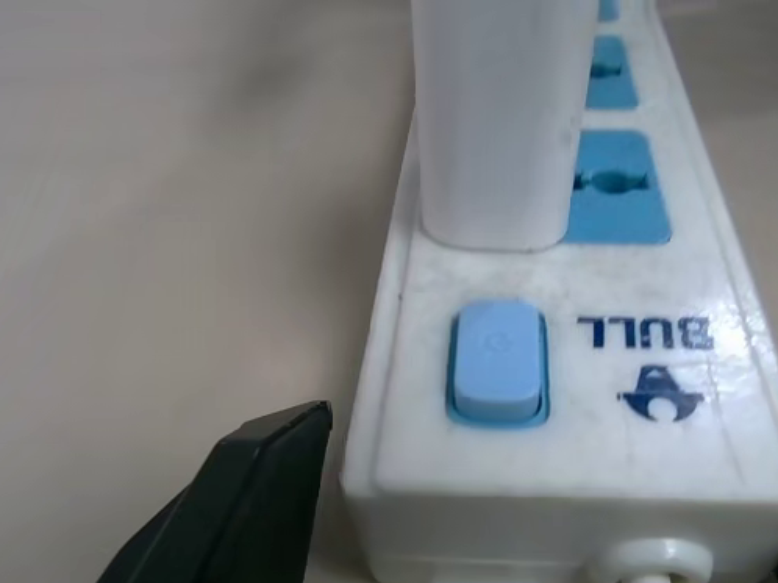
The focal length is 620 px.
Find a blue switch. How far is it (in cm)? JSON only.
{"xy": [499, 364], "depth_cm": 7.9}
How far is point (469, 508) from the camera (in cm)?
7.4
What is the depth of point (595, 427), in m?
0.076
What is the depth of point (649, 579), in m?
0.079
